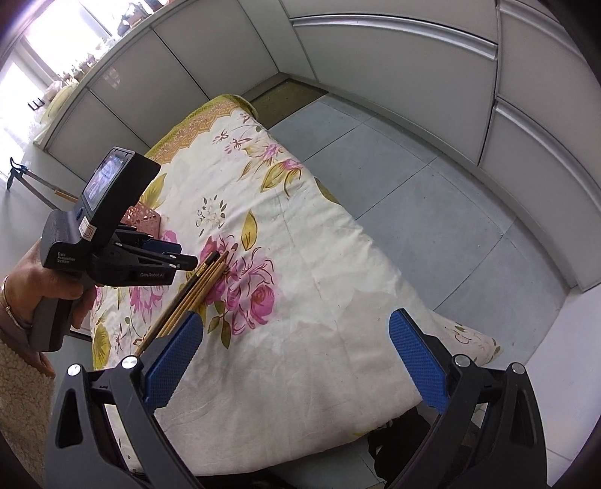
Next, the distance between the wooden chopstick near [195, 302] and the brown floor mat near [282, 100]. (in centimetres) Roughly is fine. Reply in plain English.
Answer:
Around 109 centimeters.
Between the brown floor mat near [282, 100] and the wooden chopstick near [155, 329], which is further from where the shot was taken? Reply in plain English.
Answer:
The brown floor mat is further.
